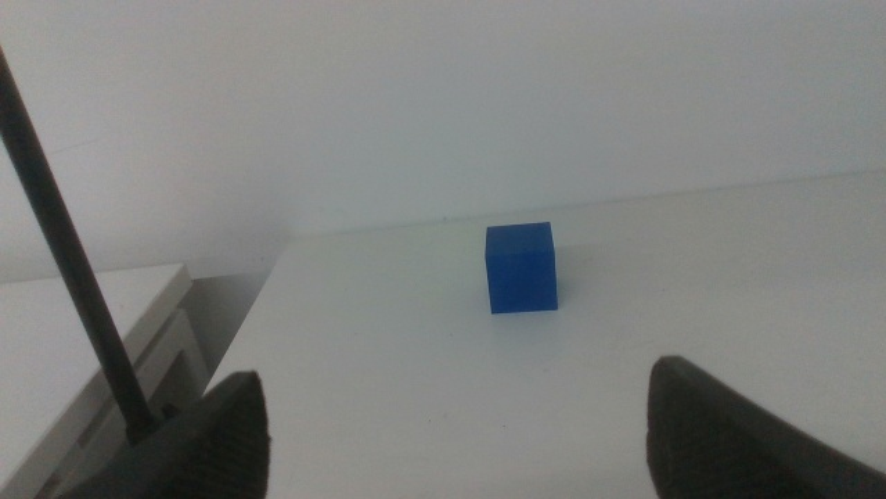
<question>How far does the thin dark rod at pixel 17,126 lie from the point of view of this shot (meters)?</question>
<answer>0.382 meters</answer>
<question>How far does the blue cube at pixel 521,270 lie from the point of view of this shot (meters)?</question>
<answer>0.457 meters</answer>
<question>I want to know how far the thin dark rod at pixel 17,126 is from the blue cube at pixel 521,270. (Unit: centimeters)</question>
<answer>33.7 centimeters</answer>
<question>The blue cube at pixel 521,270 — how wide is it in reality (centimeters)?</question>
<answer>4.9 centimeters</answer>
